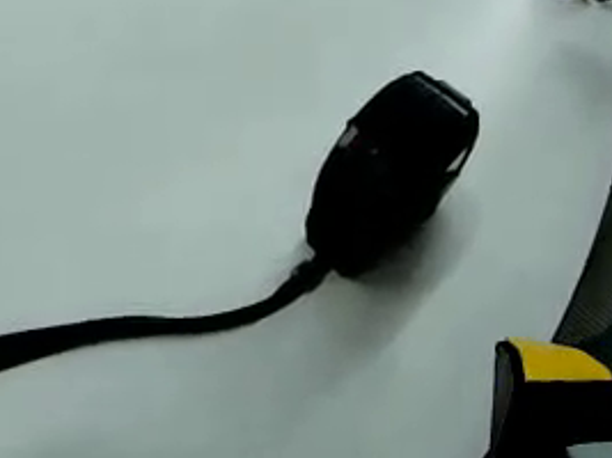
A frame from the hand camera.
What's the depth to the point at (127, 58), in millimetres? Roughly 295 mm.
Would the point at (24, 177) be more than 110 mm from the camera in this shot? yes
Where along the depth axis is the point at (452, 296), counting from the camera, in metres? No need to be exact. 0.24 m, roughly.
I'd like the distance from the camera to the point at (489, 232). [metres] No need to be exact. Close to 0.28 m.
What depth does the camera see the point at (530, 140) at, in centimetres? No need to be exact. Around 35 cm.
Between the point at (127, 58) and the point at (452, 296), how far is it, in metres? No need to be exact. I get 0.25 m.
